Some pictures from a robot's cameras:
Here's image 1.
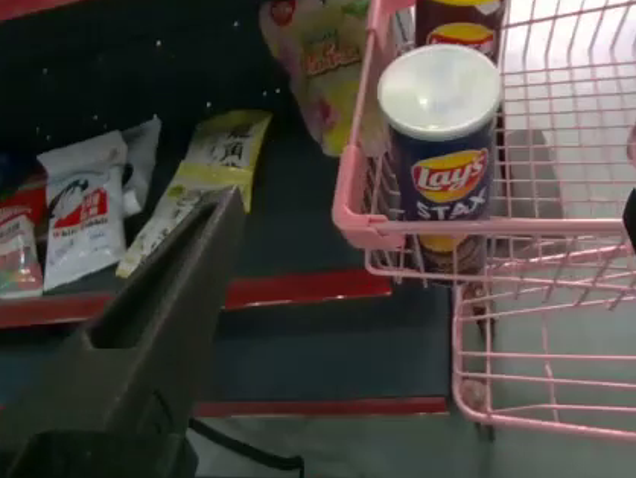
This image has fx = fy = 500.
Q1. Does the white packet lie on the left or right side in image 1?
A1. Left.

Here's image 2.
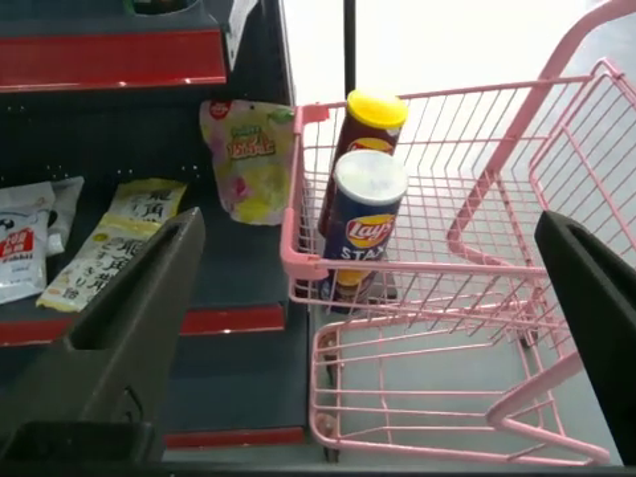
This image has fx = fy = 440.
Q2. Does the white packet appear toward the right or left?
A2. Left.

